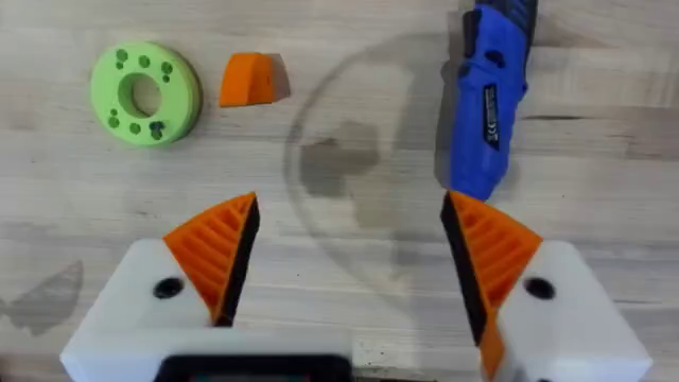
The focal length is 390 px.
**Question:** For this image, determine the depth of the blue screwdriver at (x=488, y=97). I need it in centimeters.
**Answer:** 29.5 centimeters

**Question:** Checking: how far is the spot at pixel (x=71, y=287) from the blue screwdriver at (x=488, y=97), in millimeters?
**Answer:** 440 millimeters

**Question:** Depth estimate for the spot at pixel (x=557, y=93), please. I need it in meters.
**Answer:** 0.333 meters

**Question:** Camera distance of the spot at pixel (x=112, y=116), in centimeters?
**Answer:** 33.5 centimeters

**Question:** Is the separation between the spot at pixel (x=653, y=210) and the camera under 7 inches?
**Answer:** no

